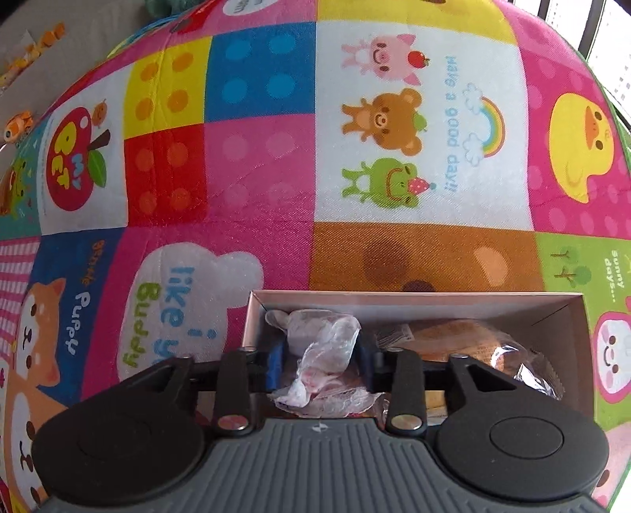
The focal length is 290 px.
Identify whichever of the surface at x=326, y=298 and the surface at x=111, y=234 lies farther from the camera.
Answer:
surface at x=111, y=234
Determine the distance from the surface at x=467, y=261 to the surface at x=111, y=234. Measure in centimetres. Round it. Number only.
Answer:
34
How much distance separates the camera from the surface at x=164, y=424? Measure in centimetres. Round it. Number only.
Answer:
5
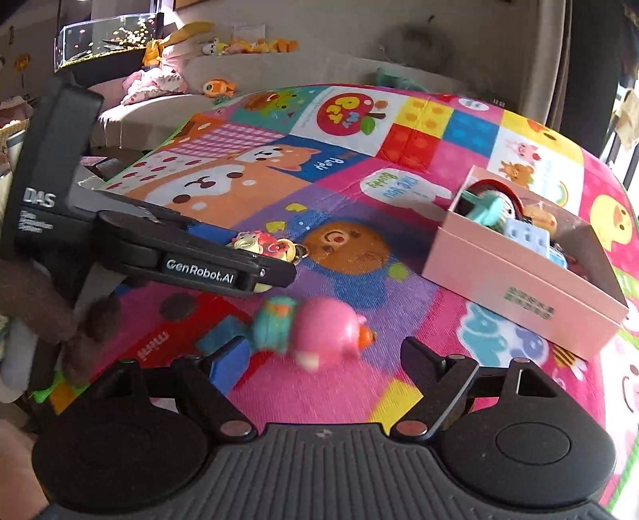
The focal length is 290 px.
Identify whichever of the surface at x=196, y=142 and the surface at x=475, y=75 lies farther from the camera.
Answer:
surface at x=475, y=75
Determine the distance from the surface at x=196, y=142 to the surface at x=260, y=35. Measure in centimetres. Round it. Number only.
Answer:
145
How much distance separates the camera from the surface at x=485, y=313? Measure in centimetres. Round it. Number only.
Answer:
23
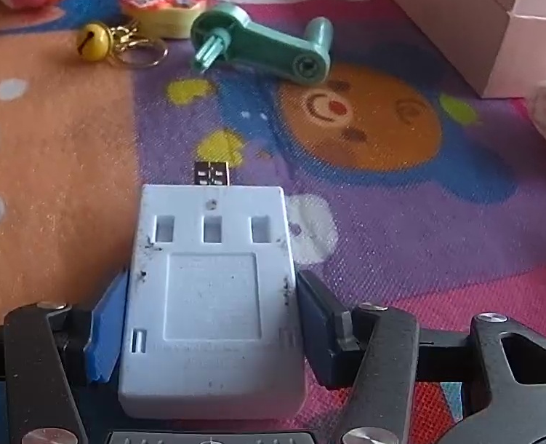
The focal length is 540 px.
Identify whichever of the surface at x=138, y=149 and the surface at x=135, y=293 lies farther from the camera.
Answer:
surface at x=138, y=149
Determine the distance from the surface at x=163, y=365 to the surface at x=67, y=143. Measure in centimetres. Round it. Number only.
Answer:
12
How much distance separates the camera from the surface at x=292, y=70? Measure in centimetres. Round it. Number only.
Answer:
25
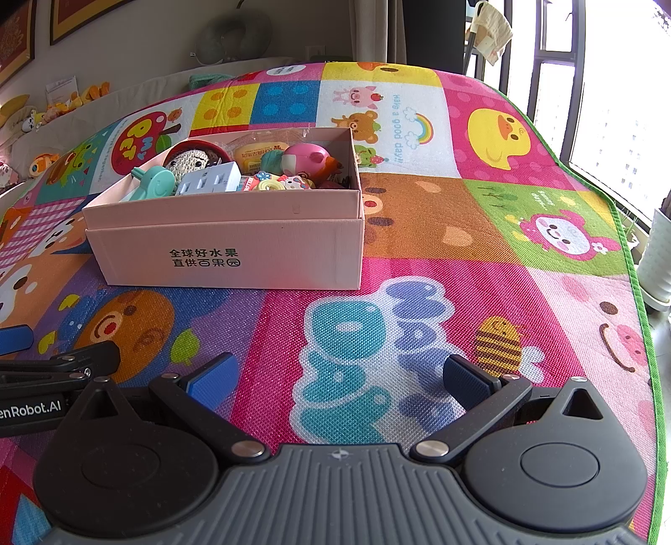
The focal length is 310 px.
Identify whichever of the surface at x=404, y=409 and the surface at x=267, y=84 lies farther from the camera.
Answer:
surface at x=267, y=84
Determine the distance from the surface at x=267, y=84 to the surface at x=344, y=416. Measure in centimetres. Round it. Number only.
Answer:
49
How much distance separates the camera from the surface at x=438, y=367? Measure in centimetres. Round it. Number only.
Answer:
15
